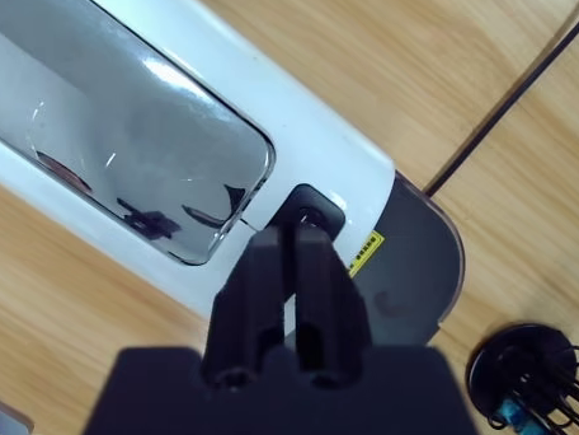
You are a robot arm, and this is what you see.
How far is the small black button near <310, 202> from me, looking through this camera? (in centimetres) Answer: Roughly 12.1cm from the viewpoint.
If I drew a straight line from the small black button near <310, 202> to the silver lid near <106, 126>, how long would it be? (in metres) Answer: Straight line: 0.066m.
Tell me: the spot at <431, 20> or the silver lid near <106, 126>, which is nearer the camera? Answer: Looks like the silver lid near <106, 126>.
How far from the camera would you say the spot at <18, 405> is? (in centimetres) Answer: About 35.0cm.
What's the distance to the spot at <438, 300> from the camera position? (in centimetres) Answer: Roughly 18.2cm.
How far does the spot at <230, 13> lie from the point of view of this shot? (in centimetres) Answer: The camera is 32.2cm from the spot at <230, 13>.
